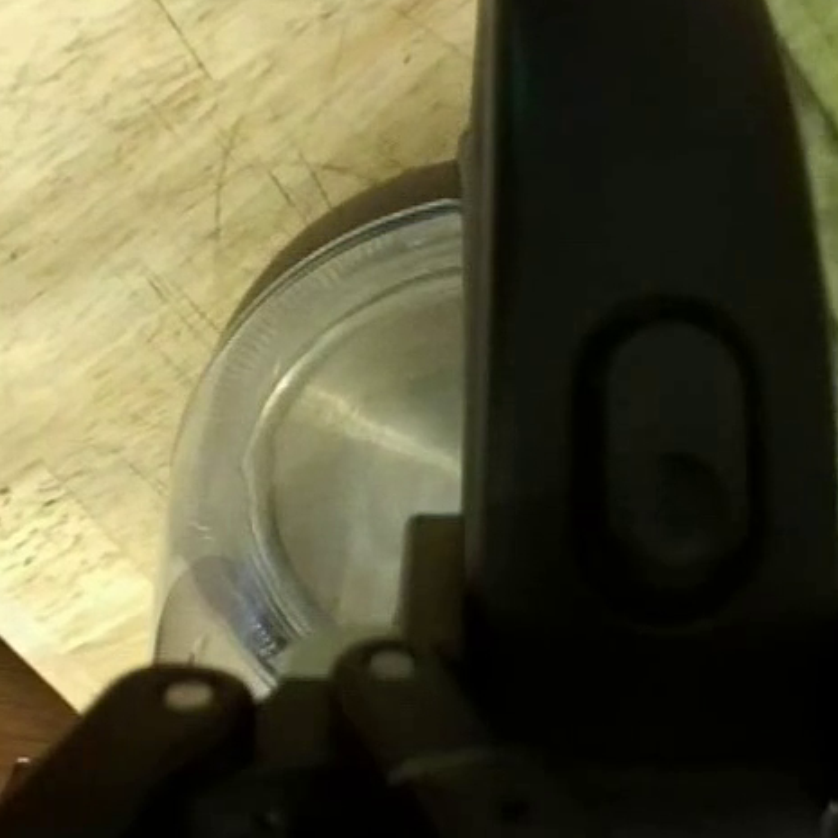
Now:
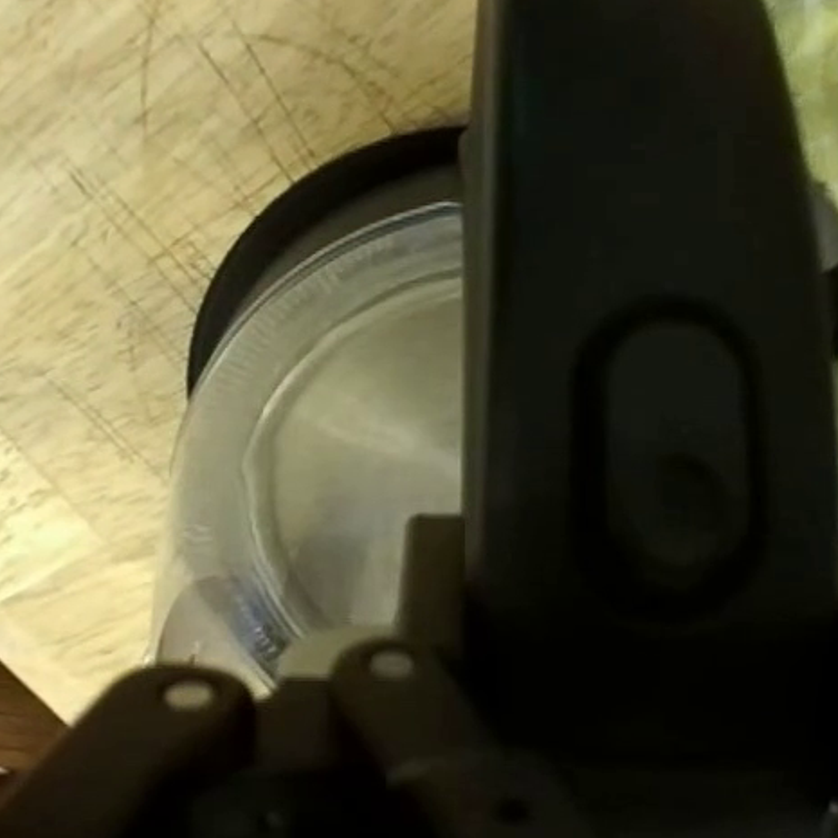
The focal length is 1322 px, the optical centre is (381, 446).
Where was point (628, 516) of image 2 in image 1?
moved
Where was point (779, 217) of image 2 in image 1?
moved
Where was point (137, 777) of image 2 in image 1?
on the gripper
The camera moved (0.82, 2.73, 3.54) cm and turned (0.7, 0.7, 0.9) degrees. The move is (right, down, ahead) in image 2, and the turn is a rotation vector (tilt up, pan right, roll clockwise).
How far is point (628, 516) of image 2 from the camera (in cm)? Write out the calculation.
In image 1: it moved, so can't triangulate
Estimated depth ≈ 13.4 cm
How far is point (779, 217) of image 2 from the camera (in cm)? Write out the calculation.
In image 1: it moved, so can't triangulate
Estimated depth ≈ 14.0 cm
